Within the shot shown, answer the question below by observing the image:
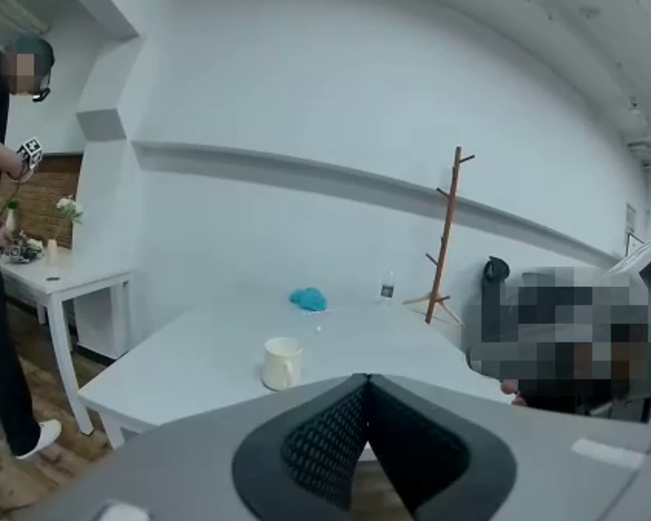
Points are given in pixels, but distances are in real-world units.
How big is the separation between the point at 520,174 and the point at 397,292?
1234mm

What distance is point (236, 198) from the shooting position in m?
1.315

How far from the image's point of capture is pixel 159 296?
1.345 m

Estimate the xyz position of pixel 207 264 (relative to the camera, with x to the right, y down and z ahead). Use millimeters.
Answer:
(-701, 20, 1341)

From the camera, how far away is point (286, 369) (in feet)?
1.450

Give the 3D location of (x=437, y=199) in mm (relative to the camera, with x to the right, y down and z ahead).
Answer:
(714, -404, 1370)

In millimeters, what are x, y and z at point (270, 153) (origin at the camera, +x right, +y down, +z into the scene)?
(-296, -559, 1171)

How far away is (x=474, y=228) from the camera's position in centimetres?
140.6

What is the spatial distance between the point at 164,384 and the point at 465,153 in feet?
5.593

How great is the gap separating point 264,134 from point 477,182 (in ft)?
4.222

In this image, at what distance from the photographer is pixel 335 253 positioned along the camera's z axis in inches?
53.99

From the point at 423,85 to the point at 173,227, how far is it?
1.734m

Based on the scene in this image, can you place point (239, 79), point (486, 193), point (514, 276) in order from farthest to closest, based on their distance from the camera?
point (514, 276)
point (486, 193)
point (239, 79)

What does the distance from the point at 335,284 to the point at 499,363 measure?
126.3cm

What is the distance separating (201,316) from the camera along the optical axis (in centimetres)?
75.3

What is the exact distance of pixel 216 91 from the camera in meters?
1.117

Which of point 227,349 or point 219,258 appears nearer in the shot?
point 227,349

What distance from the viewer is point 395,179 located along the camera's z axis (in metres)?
1.223

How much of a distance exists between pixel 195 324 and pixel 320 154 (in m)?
0.976

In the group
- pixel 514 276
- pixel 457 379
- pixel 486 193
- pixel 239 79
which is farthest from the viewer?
pixel 514 276

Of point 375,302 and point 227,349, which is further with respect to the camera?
point 375,302

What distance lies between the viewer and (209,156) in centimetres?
128.3

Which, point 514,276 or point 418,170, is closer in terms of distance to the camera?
point 418,170
